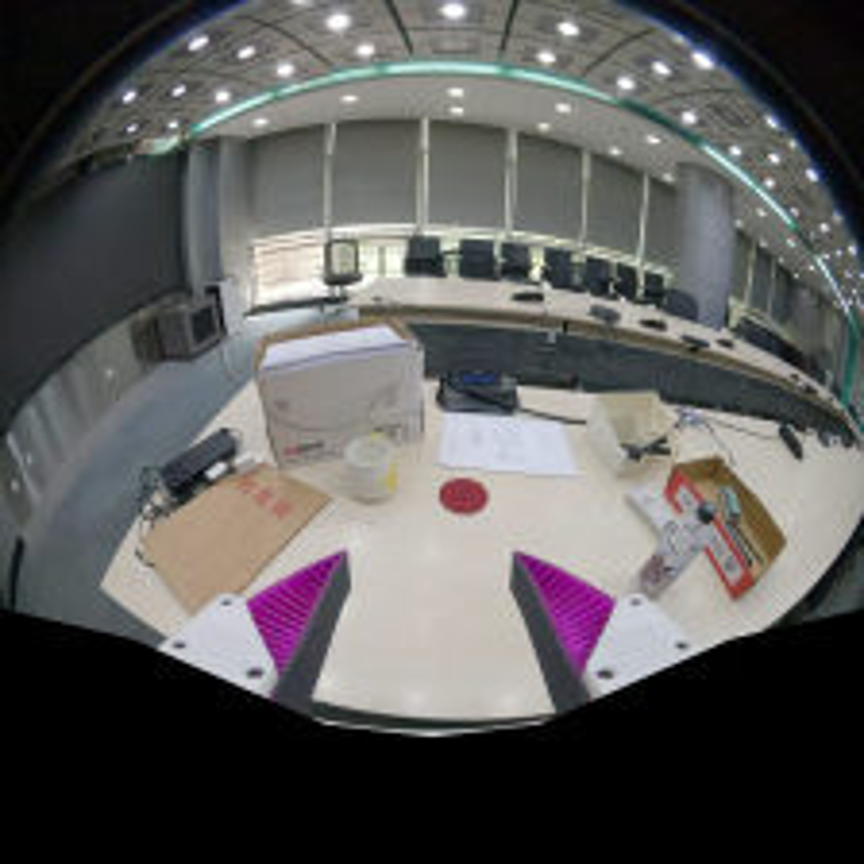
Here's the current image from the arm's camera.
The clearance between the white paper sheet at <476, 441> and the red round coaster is 4.5cm.
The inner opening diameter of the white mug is 7.2cm.
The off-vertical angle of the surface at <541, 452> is 88°.
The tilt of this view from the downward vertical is 55°.
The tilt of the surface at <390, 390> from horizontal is 88°.
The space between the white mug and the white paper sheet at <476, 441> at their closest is 11.9cm.
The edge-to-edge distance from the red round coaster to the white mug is 8.4cm.
